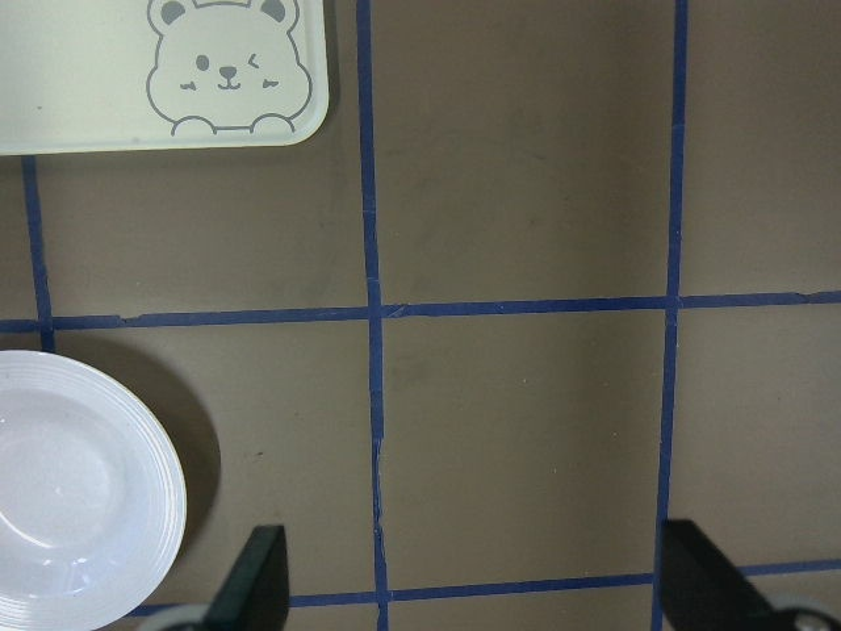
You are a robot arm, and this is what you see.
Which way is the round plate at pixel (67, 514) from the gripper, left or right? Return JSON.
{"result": "left"}
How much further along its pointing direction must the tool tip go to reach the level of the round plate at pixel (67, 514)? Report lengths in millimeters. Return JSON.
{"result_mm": 303}
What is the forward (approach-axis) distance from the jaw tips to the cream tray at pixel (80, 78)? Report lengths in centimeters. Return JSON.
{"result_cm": 29}
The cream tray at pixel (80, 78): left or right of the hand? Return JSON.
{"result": "left"}
